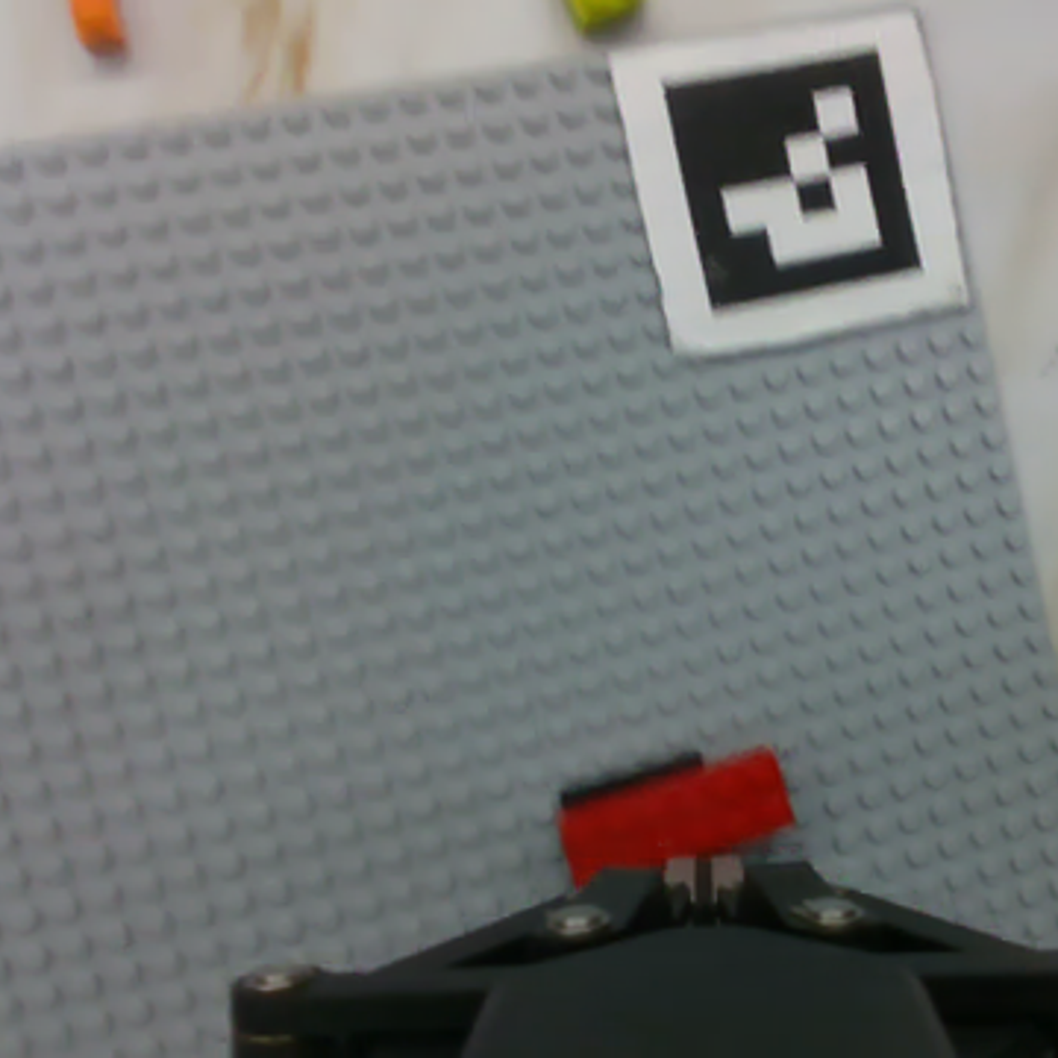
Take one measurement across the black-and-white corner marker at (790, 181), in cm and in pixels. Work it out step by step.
Real size ≈ 7.0 cm
Edges: (645, 210), (942, 151)
Size in the image = √((942 − 645)² + (210 − 151)²) = 303 px
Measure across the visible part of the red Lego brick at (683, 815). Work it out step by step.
Real size ≈ 4.8 cm
Edges: (566, 846), (785, 789)
Size in the image = √((785 − 566)² + (846 − 789)²) = 226 px
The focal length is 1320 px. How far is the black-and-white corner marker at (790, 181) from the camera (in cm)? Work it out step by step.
Distance = focal length × real size / size in the image = 1320 × 7.0 / 303 = 30.5 cm
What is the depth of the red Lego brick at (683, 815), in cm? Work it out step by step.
Distance = focal length × real size / size in the image = 1320 × 4.8 / 226 = 28.0 cm
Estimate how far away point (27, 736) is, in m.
0.267
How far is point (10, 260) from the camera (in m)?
0.265
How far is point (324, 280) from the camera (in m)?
0.277
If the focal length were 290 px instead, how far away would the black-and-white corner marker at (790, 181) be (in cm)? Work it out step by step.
Distance = focal length × real size / size in the image = 290 × 7.0 / 303 = 6.7 cm
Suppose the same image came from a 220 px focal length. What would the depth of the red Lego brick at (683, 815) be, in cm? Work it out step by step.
Distance = focal length × real size / size in the image = 220 × 4.8 / 226 = 4.7 cm
